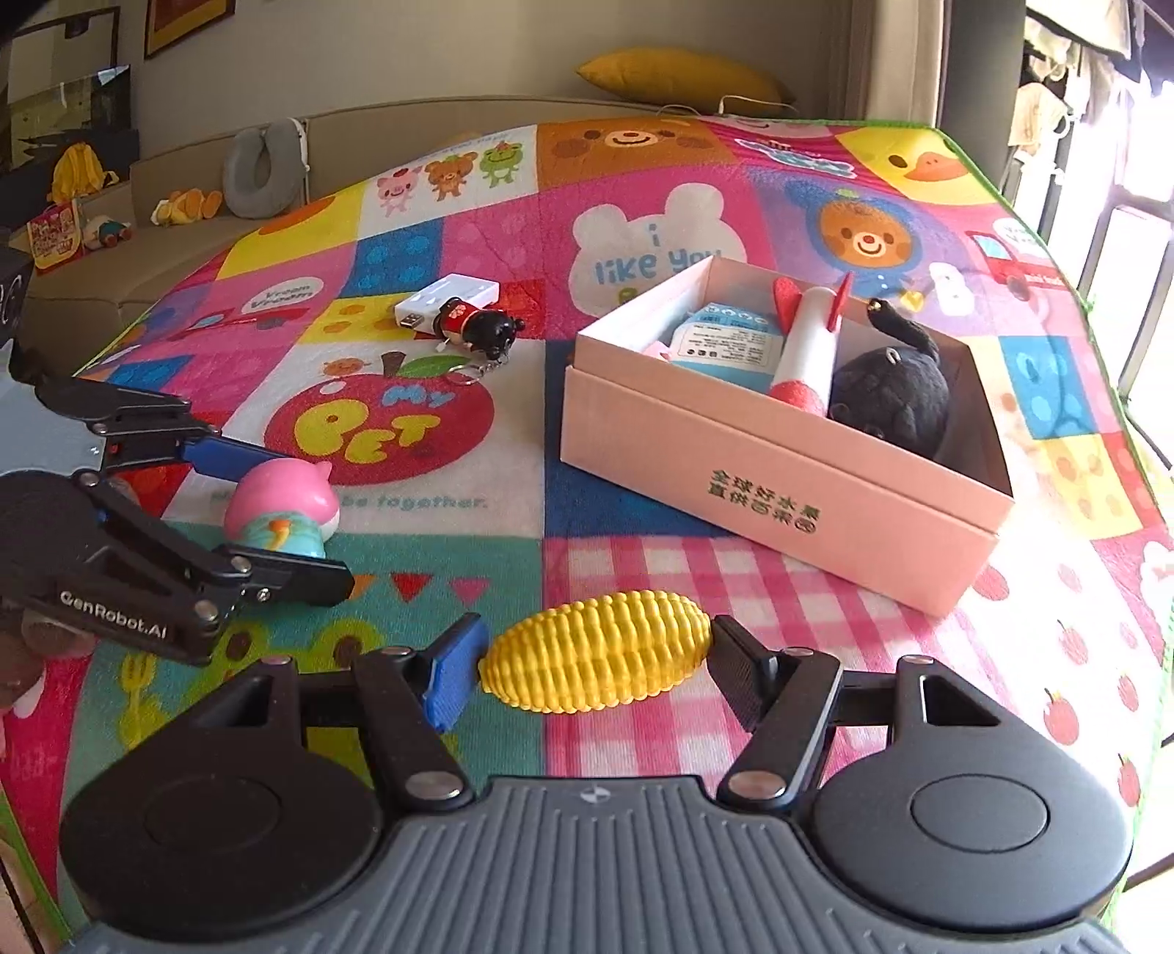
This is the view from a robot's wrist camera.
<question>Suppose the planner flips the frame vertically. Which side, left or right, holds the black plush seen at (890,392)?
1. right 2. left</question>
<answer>1</answer>
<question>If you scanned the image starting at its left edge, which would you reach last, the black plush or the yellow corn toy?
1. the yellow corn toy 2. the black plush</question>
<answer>2</answer>
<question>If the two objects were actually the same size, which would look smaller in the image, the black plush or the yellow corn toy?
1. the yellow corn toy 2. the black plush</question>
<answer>2</answer>
